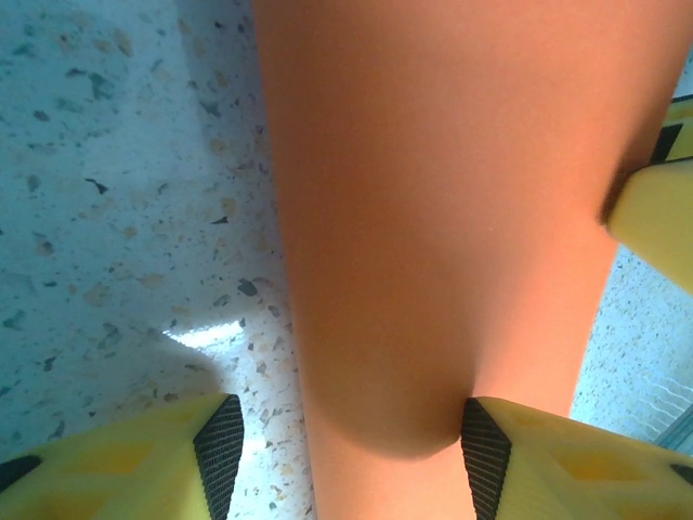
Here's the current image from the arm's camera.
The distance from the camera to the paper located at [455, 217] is 79 millimeters.
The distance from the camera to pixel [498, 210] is 80 millimeters.
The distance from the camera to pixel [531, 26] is 67 millimeters.
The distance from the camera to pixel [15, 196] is 62 millimeters.
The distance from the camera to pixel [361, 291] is 82 millimeters.
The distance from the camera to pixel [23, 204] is 63 millimeters.
